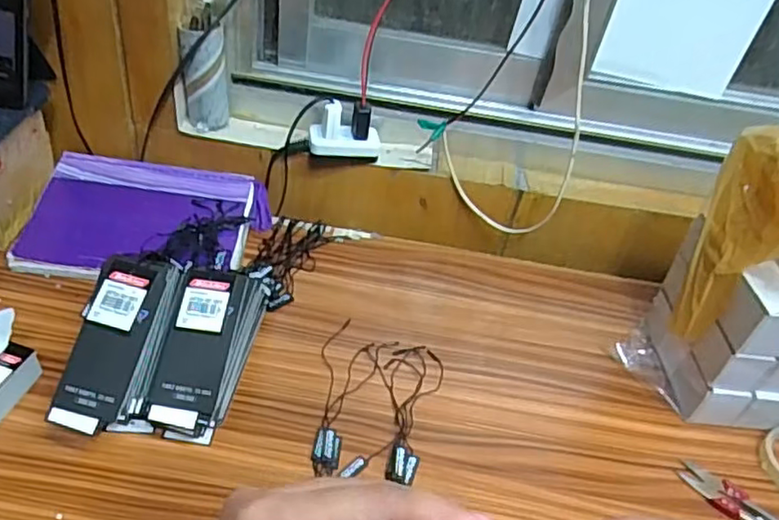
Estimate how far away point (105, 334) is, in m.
0.46
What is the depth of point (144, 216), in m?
0.63
